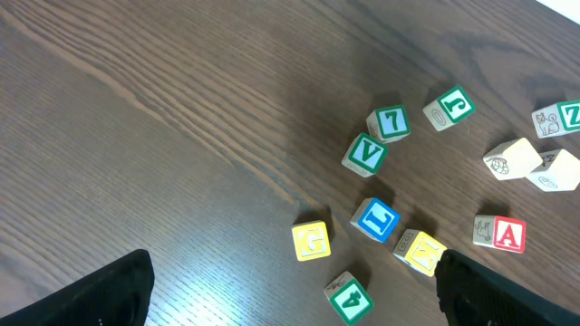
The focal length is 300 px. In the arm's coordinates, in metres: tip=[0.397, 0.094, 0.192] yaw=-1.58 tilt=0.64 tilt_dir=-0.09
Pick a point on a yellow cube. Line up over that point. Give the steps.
Yellow cube: at (309, 232)
Going straight down, the gripper lands at: (278, 232)
Gap right in the image ~ 0.027 m
Gap up in the image ~ 0.002 m
Image right, in the arm's axes = (cos(yaw), sin(yaw)) = (cos(-1.58), sin(-1.58)) = (-0.009, -1.000)
Image up, in the arm's axes = (-sin(yaw), cos(yaw)) = (1.000, -0.009)
Move = gap right * image right + gap up * image up = 0.027 * (-0.009, -1.000) + 0.002 * (1.000, -0.009) = (0.002, -0.027) m
Target = tip + move = (0.397, 0.094) + (0.002, -0.027) = (0.399, 0.067) m
Length of the move = sqrt(0.002**2 + (-0.027)**2) = 0.027 m
Lined up before the move (within 0.02 m)? 0.027 >= 0.02, so no
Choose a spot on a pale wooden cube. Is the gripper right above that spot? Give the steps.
Pale wooden cube: at (555, 176)
Going straight down, the gripper lands at: (278, 232)
Gap right in the image ~ 0.265 m
Gap up in the image ~ 0.055 m
Image right, in the arm's axes = (cos(yaw), sin(yaw)) = (cos(-1.58), sin(-1.58)) = (-0.009, -1.000)
Image up, in the arm's axes = (-sin(yaw), cos(yaw)) = (1.000, -0.009)
Move = gap right * image right + gap up * image up = 0.265 * (-0.009, -1.000) + 0.055 * (1.000, -0.009) = (0.053, -0.265) m
Target = tip + move = (0.397, 0.094) + (0.053, -0.265) = (0.450, -0.171) m
Length of the move = sqrt(0.053**2 + (-0.265)**2) = 0.270 m
Lined up (within 0.02 m)? 0.270 >= 0.02, so no
